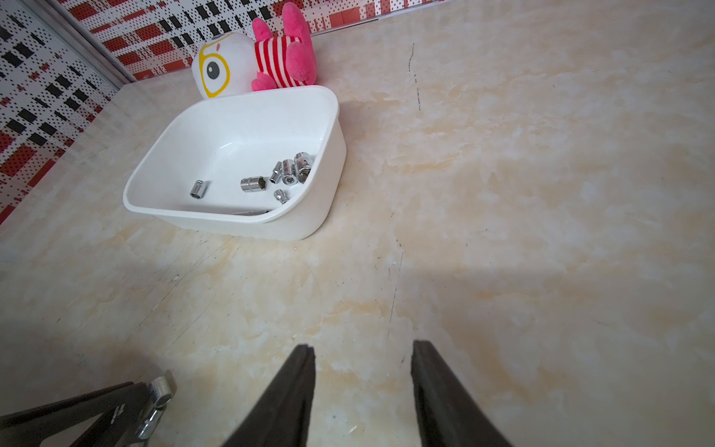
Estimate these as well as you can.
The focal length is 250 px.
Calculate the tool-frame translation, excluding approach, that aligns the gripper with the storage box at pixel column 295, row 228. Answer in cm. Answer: You'd move 6.2 cm left and 2.4 cm down.
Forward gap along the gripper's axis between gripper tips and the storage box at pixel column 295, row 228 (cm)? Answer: Close to 14.5 cm.
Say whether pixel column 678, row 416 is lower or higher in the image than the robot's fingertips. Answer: In the image, pixel column 678, row 416 appears lower than the robot's fingertips.
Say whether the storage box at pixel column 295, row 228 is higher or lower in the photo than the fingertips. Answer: In the photo, the storage box at pixel column 295, row 228 appears higher than the fingertips.
